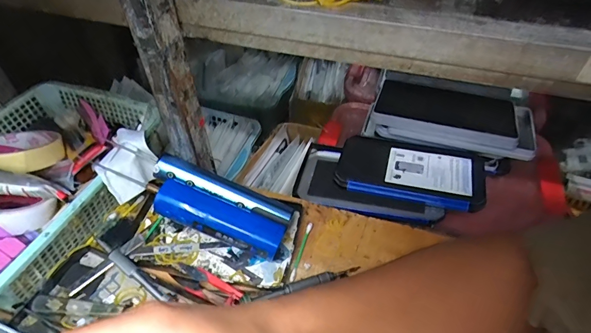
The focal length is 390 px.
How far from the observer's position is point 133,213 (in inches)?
17.55

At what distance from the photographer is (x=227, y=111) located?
723mm

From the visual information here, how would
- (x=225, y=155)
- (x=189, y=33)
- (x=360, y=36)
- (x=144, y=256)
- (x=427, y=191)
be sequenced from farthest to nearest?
(x=225, y=155) > (x=427, y=191) > (x=144, y=256) > (x=189, y=33) > (x=360, y=36)

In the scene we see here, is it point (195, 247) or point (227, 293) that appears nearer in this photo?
point (227, 293)

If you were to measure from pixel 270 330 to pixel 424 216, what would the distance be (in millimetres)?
260

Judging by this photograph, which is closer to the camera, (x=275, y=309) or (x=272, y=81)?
(x=275, y=309)

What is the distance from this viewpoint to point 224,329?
0.227 m

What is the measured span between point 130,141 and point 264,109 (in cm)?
32.8

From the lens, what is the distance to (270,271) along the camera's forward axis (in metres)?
0.394

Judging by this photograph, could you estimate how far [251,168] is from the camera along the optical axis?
59.2cm

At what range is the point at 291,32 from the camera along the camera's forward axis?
30.4 centimetres

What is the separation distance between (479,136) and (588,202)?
236 millimetres

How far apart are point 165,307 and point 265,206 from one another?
0.630 feet

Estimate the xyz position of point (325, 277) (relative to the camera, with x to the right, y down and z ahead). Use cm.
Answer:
(2.9, 10.7, 37.4)

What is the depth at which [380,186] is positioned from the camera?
1.499 feet

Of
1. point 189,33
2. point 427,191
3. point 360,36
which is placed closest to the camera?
point 360,36

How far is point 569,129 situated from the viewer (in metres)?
0.571

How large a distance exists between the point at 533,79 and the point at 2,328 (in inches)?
18.35

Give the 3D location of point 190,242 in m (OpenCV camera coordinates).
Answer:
(-0.114, 0.082, 0.418)

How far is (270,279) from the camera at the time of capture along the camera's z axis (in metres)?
0.388

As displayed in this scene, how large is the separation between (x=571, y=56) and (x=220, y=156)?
1.647 feet

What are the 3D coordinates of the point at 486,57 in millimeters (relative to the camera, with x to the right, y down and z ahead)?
(131, -75, 265)

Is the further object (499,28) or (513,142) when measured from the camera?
(513,142)
